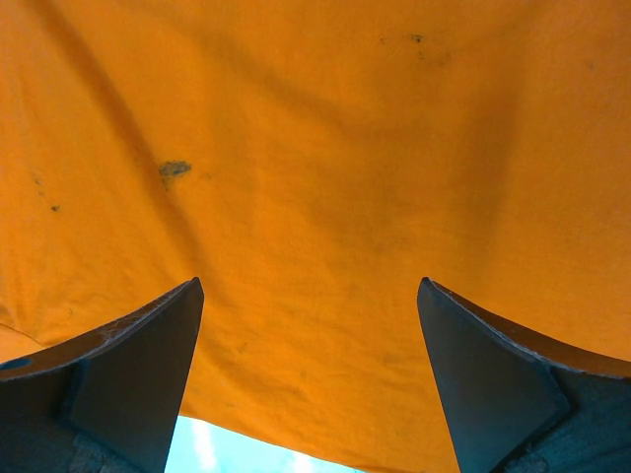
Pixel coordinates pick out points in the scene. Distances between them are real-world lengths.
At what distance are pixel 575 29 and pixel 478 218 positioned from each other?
8.4 centimetres

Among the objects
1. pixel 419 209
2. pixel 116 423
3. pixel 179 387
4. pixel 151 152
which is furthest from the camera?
pixel 151 152

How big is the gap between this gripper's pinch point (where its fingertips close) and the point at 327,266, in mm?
65

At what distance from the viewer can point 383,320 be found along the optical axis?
0.215m

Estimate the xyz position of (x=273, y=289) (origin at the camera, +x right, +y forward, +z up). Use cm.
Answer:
(-2.3, 22.7, -3.0)

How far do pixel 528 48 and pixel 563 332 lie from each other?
0.442 feet

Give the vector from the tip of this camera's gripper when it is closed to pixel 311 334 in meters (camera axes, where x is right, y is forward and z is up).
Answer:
(0.000, 0.081, -0.037)

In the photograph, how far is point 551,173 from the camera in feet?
0.558

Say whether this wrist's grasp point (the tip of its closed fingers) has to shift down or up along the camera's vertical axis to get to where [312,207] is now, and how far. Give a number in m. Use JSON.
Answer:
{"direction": "up", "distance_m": 0.037}

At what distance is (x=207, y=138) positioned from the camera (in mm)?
208

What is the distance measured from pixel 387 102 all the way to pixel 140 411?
156mm

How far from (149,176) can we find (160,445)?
0.158 metres

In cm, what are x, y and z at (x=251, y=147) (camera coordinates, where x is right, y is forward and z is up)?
(-3.2, 20.3, 4.7)

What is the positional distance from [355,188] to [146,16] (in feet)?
0.456

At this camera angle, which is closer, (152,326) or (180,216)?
(152,326)

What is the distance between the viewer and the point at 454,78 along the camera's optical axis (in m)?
0.169

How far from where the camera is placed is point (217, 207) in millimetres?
219

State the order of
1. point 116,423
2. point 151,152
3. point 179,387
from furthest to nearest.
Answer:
point 151,152
point 179,387
point 116,423

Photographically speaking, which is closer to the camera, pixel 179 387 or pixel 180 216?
pixel 179 387

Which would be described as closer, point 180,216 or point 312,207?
point 312,207

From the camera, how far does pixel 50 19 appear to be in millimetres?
210

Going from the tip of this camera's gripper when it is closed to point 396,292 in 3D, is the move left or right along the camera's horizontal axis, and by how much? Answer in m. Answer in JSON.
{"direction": "right", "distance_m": 0.047}

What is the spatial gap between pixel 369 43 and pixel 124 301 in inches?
8.63

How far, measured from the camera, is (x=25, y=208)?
0.256 metres

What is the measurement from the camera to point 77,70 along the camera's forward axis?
0.706 ft

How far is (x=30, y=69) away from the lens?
22.3 cm

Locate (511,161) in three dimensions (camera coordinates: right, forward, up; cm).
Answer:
(8.9, 17.3, 3.4)
